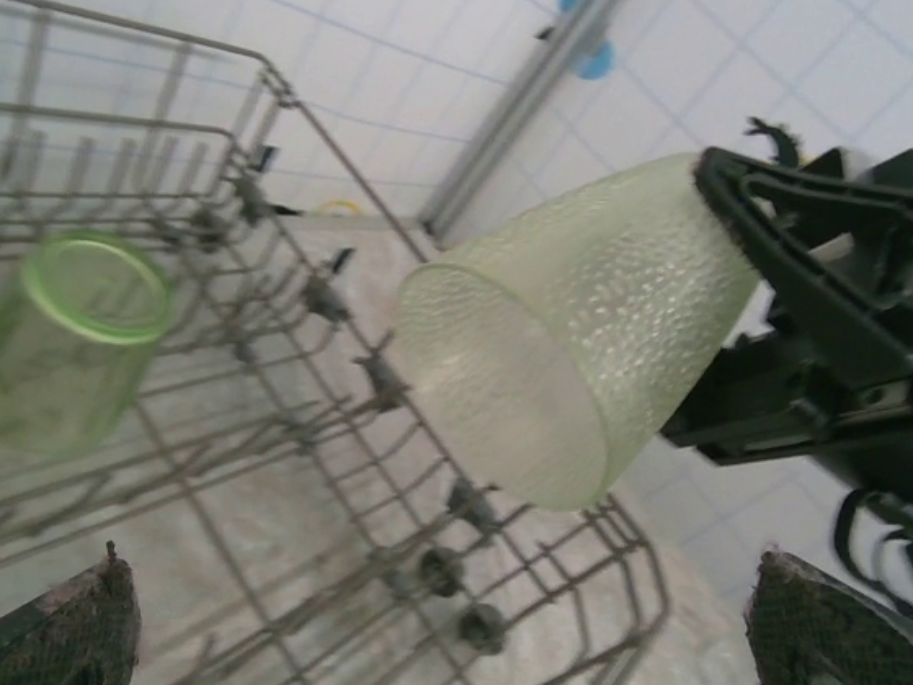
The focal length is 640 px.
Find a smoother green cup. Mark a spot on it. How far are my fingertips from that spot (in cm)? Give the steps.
Where the fingertips would meet: pixel (446, 591), depth ≈ 9.6 cm
Smoother green cup: pixel (72, 344), depth ≈ 27.3 cm
Ahead = object depth - fingertip depth = 27.3 - 9.6 = 17.7 cm
Right of the fingertips ≈ -15.8 cm
Down from the fingertips ≈ -4.4 cm
Distance = sqrt(ahead^2 + right^2 + down^2) = sqrt(17.7^2 + (-15.8)^2 + (-4.4)^2) = 24.1 cm
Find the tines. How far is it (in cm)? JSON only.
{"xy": [317, 296], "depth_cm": 46.4}
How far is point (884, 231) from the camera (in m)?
0.195
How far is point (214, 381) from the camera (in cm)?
46.1
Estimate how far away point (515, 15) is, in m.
0.653
